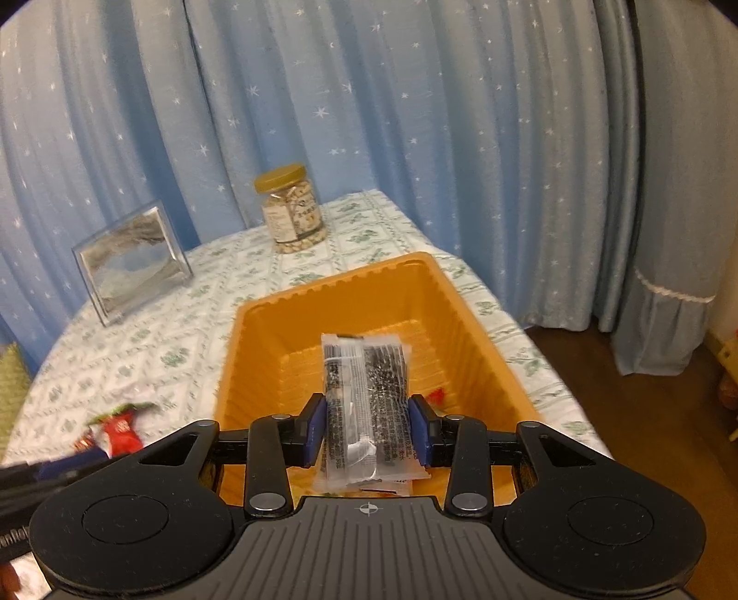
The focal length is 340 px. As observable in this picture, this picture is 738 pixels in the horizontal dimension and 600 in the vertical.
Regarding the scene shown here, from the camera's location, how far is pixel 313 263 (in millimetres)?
539

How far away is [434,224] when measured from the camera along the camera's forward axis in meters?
0.978

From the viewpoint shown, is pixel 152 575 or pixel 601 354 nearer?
pixel 152 575

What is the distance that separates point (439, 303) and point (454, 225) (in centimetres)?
75.2

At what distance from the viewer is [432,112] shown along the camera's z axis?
0.783m

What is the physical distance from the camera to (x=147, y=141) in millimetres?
670

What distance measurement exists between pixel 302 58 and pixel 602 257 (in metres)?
1.197

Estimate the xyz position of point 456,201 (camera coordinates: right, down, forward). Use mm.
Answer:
(259, -344, 941)

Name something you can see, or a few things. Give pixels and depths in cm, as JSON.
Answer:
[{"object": "tray", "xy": [258, 323], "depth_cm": 36.0}]

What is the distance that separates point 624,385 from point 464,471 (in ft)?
4.476

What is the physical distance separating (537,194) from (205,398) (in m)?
1.101

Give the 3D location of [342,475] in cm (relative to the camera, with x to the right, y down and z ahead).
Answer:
(-0.9, 5.9, 12.2)

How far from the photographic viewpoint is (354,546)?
4.7cm

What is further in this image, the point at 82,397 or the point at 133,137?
the point at 133,137

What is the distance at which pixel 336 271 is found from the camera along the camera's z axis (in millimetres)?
505

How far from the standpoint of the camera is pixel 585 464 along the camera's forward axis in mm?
65

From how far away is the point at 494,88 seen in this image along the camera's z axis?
2.335ft

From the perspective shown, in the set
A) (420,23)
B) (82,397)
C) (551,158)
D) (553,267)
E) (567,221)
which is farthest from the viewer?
(553,267)
